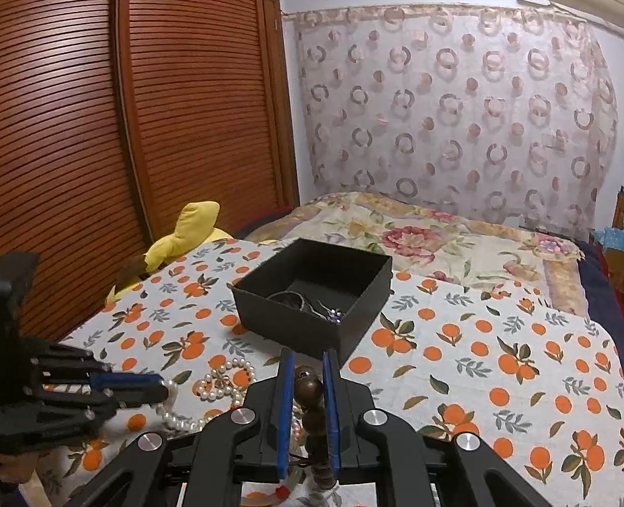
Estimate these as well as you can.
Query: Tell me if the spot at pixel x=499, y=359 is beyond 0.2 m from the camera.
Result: yep
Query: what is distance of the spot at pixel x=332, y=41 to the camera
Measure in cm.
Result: approximately 183.7 cm
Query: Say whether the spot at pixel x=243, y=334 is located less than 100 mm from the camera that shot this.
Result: nope
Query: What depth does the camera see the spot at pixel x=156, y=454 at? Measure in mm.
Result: approximately 55 mm
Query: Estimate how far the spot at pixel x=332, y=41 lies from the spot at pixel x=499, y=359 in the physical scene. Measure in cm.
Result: approximately 232.6 cm
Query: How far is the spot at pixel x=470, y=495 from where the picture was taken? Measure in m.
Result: approximately 0.042 m
